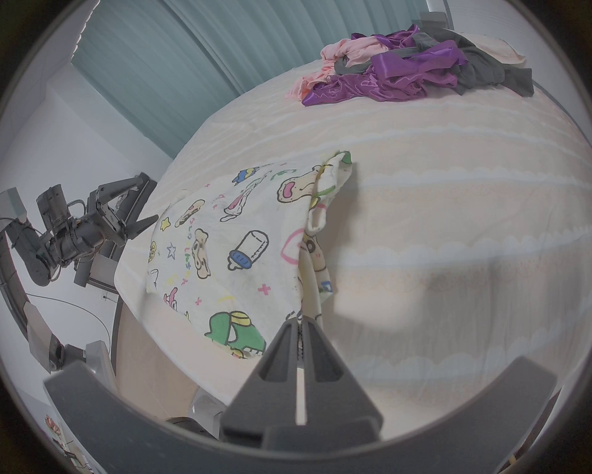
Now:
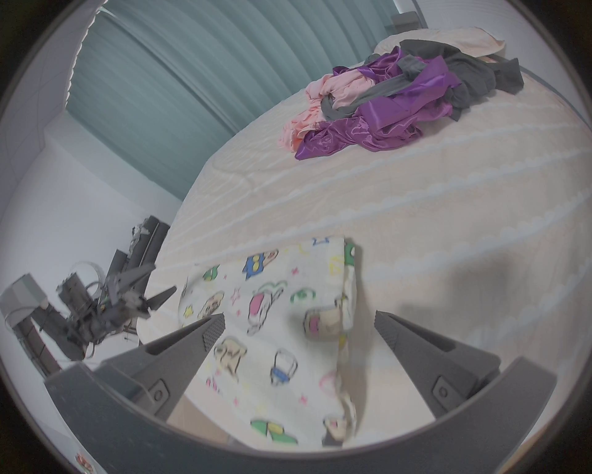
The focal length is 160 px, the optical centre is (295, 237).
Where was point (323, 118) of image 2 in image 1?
[335, 74]
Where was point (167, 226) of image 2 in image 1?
[157, 182]
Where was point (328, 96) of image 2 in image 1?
[343, 57]
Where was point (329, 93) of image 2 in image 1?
[344, 54]
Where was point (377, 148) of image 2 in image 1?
[383, 98]
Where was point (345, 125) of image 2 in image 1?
[356, 79]
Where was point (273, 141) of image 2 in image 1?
[281, 95]
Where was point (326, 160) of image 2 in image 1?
[332, 105]
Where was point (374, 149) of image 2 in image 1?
[380, 98]
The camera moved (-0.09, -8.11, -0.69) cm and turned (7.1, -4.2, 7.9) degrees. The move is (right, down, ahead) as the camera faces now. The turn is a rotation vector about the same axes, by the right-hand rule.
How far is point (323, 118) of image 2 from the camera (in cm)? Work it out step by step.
Same point in image 1: (335, 74)
Lens distortion: too large to triangulate
Depth ≈ 32.1 cm
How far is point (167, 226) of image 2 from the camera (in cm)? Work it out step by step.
Same point in image 1: (157, 182)
Lens distortion: too large to triangulate
Depth ≈ 197.9 cm
